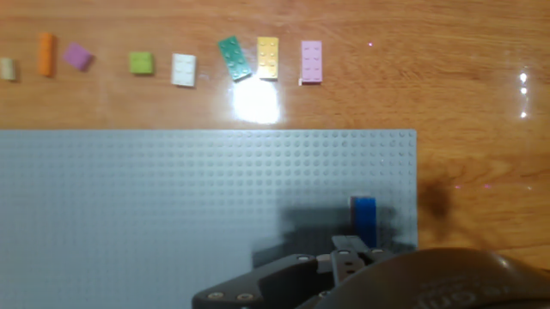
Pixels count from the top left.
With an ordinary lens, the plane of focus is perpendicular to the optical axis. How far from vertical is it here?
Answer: 88°.
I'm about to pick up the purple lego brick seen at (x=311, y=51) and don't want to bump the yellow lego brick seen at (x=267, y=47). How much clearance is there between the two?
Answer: 1.9 centimeters.
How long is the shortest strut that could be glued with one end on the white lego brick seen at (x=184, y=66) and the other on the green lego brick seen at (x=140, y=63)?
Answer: 1.6 centimeters.
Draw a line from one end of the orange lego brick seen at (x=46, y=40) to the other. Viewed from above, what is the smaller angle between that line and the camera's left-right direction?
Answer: 90°.
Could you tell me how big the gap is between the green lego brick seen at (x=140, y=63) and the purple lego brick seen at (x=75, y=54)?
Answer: 2.9 centimeters.
